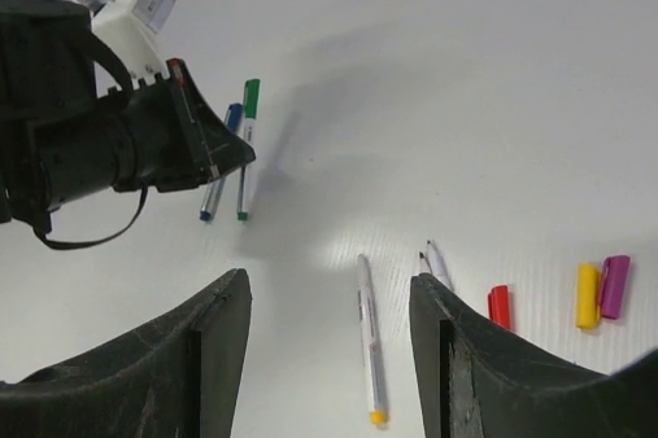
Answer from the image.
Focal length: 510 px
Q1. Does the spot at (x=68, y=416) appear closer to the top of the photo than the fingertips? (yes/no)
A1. No

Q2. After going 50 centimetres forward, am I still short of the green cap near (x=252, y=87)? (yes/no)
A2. No

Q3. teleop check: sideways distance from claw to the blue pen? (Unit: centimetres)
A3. 12.3 centimetres left

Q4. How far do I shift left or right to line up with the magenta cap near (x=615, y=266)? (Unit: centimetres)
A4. 17.2 centimetres right

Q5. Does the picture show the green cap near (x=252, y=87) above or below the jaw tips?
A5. Above

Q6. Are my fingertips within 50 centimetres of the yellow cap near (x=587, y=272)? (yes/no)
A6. Yes

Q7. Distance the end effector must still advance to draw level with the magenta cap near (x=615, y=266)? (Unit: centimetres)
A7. 10.1 centimetres

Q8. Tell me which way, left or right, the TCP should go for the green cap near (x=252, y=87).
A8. Left

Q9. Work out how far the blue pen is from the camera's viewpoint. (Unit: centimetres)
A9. 55.0 centimetres

